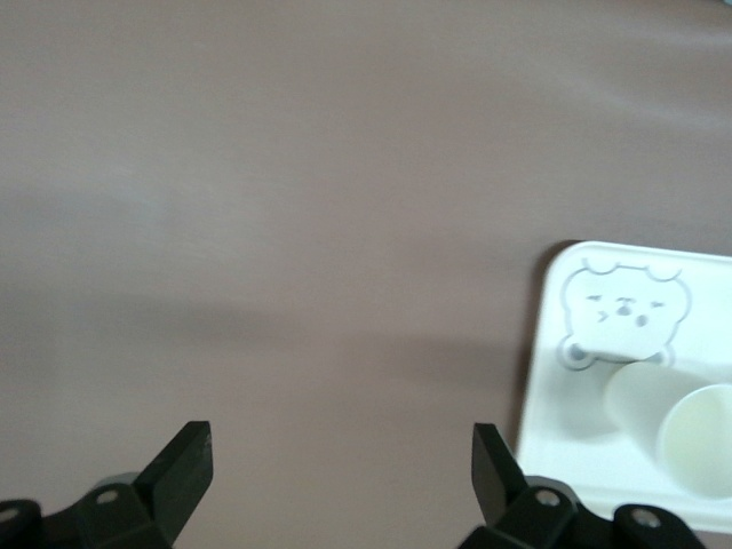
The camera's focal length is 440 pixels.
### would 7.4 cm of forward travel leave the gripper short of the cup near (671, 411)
Yes.

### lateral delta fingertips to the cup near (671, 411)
It's 195 mm right.

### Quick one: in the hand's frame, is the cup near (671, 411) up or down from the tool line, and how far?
The gripper should go 28 mm down.

